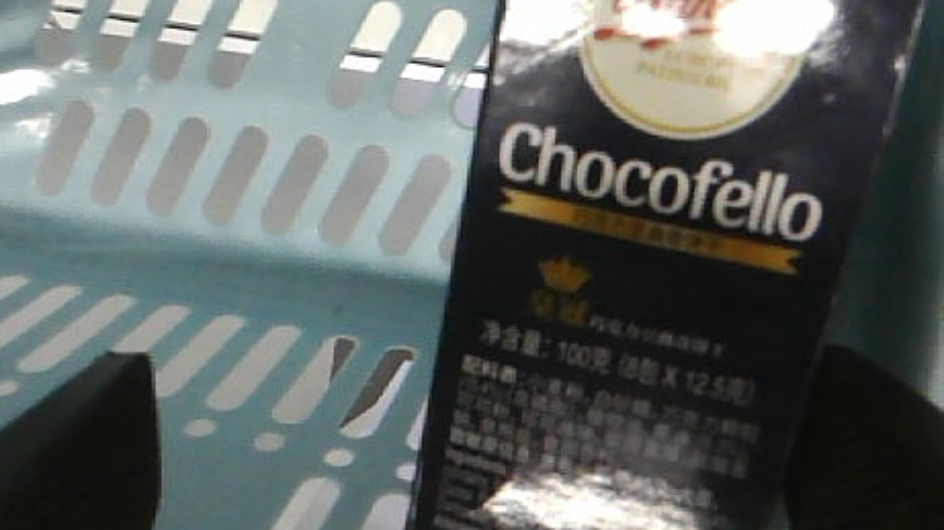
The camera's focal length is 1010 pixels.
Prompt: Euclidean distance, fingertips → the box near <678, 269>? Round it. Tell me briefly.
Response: The separation between the fingertips and the box near <678, 269> measures 3 centimetres.

